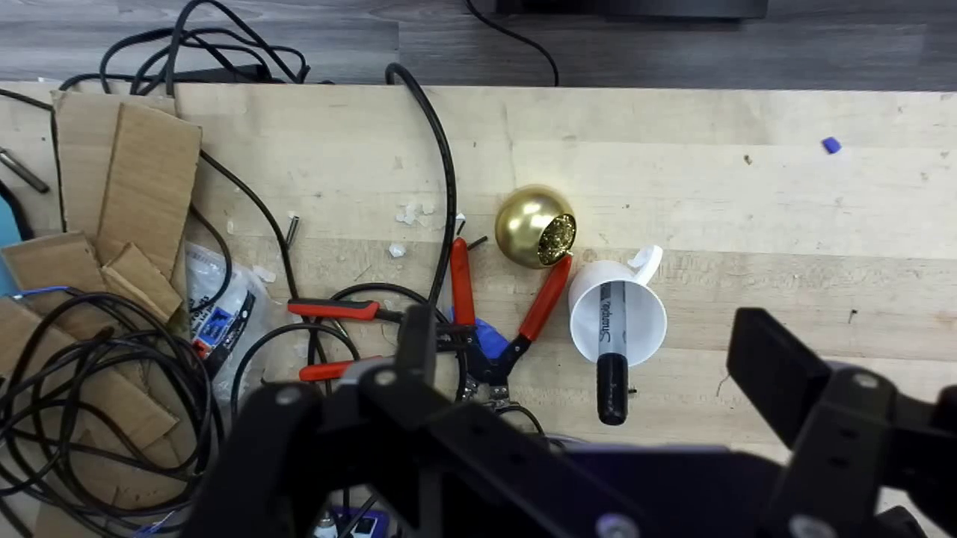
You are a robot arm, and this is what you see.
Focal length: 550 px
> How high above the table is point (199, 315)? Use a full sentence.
Point (199, 315) is 1.9 centimeters above the table.
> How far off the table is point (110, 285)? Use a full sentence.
Relative to the table, the height of point (110, 285) is 4.9 centimeters.
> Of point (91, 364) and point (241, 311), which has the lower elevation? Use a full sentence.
Of point (91, 364) and point (241, 311), point (241, 311) is lower.
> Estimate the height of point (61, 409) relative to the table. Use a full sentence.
Point (61, 409) is 6.6 centimeters above the table.
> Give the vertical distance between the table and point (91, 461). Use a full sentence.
Measured up from the table, point (91, 461) is at 4.5 centimeters.
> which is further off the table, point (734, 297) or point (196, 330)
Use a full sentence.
The one that's higher is point (196, 330).
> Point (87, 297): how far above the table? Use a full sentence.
Measured up from the table, point (87, 297) is at 6.7 centimeters.
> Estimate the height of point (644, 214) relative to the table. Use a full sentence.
Relative to the table, the height of point (644, 214) is 0.0 centimeters.
